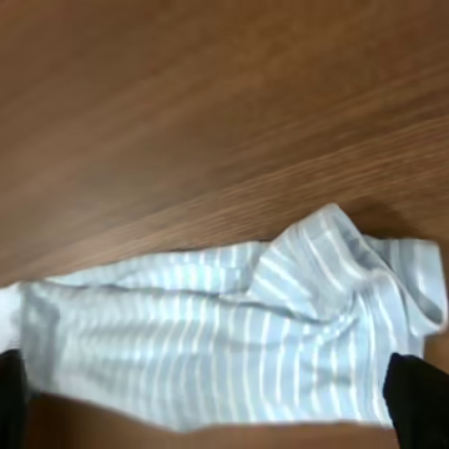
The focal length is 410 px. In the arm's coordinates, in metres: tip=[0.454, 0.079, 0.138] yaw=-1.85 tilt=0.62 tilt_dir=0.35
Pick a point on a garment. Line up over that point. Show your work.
Garment: at (246, 332)
Going straight down, the gripper lands at: (312, 303)
Offset right in the image ~ -0.038 m
Offset up in the image ~ -0.019 m
Image right, in the arm's axes = (cos(yaw), sin(yaw)) = (cos(-1.85), sin(-1.85)) = (-0.276, -0.961)
Image up, in the arm's axes = (-sin(yaw), cos(yaw)) = (0.961, -0.276)
Move = offset right * image right + offset up * image up = -0.038 * (-0.276, -0.961) + (-0.019) * (0.961, -0.276) = (-0.008, 0.042) m
Goal = tip + move = (0.454, 0.079) + (-0.008, 0.042) = (0.446, 0.121) m
Distance to move = sqrt((-0.008)**2 + 0.042**2) = 0.043 m
Lined up before moving (within 0.02 m)? 0.043 >= 0.02, so no
